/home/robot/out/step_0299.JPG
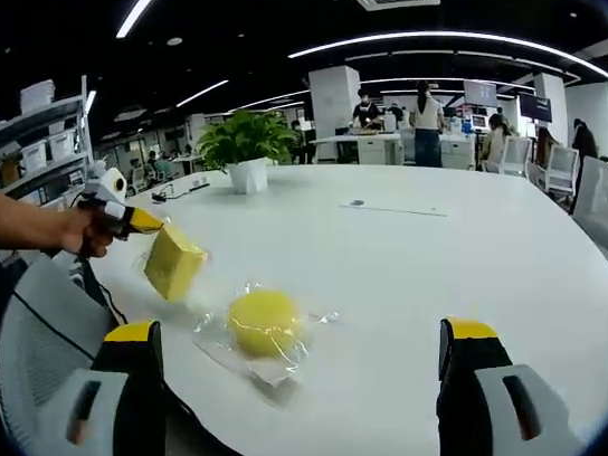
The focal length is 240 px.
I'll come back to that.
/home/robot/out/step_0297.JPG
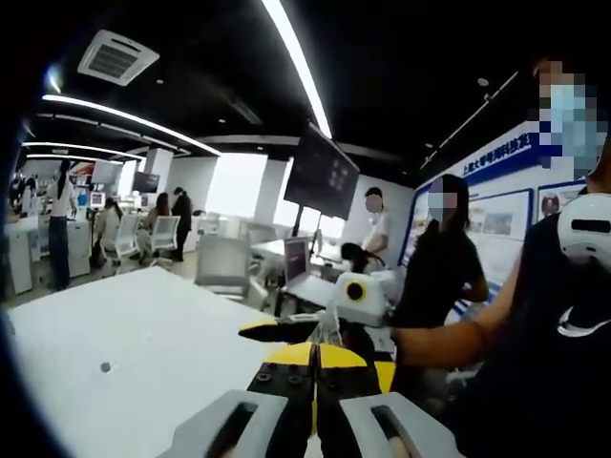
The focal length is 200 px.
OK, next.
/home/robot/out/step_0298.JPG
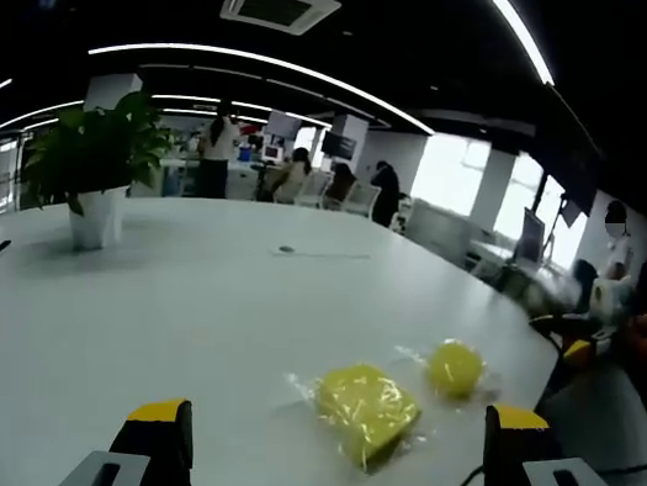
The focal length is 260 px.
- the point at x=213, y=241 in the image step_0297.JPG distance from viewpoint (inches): 57.5
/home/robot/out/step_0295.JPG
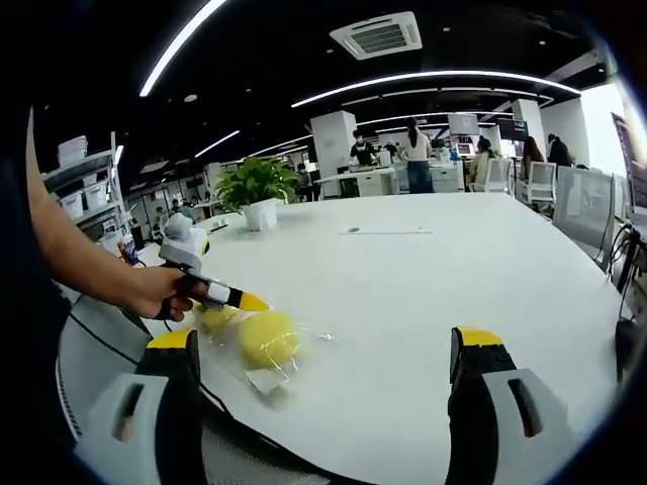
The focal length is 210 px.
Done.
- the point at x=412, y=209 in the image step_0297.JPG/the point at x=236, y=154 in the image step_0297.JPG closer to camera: point at x=412, y=209 in the image step_0297.JPG
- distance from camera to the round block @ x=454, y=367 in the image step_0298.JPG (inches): 10.8
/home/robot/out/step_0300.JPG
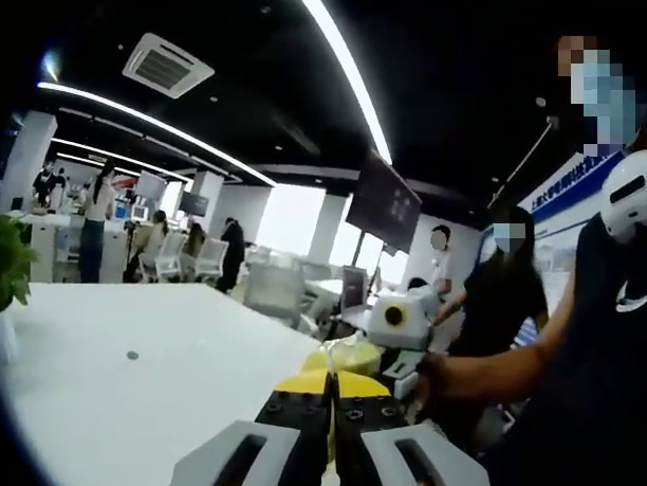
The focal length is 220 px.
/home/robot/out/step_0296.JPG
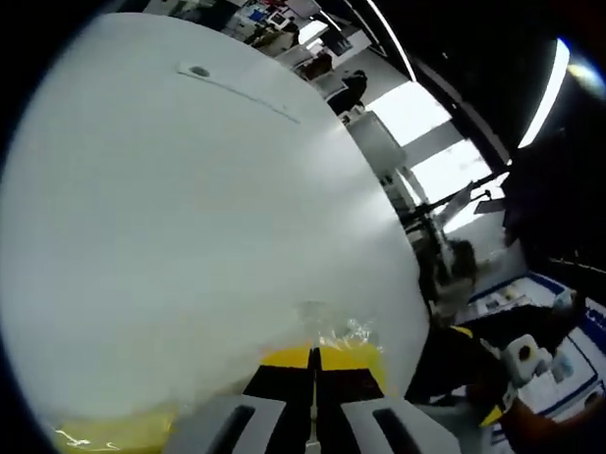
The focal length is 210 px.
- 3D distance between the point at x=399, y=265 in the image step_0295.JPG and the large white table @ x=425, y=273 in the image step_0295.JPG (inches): 2.4
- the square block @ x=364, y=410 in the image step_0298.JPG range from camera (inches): 7.5
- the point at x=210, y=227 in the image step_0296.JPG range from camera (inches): 5.9
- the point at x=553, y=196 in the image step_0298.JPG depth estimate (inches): 109.6
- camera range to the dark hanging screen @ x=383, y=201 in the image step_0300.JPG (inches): 38.0
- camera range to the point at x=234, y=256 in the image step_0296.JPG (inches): 6.1
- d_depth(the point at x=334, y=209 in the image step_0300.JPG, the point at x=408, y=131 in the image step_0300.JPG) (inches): 98.0
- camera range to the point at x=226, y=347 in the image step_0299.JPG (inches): 9.4
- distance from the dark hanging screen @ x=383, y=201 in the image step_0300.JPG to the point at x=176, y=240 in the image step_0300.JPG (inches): 91.9
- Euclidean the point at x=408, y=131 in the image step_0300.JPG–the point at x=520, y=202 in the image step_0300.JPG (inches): 67.0
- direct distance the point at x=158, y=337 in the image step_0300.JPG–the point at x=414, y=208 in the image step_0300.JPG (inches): 51.7
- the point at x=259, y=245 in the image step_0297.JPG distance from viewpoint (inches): 89.2
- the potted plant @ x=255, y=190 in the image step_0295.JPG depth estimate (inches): 33.5
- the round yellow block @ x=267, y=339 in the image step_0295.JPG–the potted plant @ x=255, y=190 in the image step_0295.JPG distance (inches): 29.0
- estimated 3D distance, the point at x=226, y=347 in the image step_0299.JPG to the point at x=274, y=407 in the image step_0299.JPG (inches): 3.9
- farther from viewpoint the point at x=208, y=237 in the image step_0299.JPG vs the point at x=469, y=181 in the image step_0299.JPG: point at x=469, y=181 in the image step_0299.JPG
